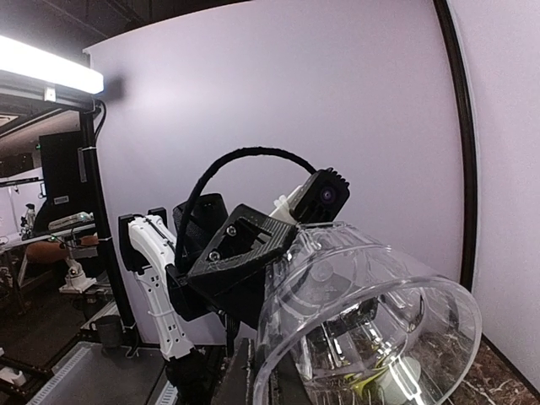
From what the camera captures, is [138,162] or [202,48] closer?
[202,48]

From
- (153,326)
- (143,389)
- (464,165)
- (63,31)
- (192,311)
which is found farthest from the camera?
(63,31)

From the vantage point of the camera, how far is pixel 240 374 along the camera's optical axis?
0.07 m

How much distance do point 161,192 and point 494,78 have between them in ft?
2.83

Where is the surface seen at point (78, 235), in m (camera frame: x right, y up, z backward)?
(-0.602, -0.107, -0.812)

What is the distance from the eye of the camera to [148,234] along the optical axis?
445 mm

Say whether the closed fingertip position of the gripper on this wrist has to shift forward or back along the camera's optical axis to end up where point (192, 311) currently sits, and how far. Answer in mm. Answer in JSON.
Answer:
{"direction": "forward", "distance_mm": 220}

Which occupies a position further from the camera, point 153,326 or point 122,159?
point 153,326

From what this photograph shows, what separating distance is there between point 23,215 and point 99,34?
2507 mm

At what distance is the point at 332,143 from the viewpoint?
657 millimetres

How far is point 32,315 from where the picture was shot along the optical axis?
92.90 inches

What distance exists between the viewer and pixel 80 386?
1.856 ft

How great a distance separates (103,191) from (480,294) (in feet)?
3.57

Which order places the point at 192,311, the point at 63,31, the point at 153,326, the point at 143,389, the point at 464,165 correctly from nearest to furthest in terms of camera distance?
the point at 192,311 → the point at 143,389 → the point at 464,165 → the point at 153,326 → the point at 63,31

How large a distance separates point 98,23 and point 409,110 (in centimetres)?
291.8

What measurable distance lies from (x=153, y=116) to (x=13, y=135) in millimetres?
4436

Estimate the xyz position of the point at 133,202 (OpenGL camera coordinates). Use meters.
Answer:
(-0.339, 0.003, -0.713)

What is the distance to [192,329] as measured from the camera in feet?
2.54

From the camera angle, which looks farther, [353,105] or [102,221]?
[102,221]

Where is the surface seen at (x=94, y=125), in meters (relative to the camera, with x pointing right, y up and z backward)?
(-0.461, 0.213, -0.682)

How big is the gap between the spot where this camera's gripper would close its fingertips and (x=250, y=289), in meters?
0.10

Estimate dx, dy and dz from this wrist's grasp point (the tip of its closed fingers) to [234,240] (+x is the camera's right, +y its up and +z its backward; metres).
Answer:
(-0.019, 0.027, -0.099)

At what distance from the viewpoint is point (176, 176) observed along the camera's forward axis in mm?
694

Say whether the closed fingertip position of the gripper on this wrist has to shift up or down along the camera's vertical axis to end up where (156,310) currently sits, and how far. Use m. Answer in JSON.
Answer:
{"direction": "down", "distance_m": 0.160}

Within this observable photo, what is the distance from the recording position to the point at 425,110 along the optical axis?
62.7 centimetres

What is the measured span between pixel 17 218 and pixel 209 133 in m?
3.83

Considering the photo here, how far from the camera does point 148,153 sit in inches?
27.07
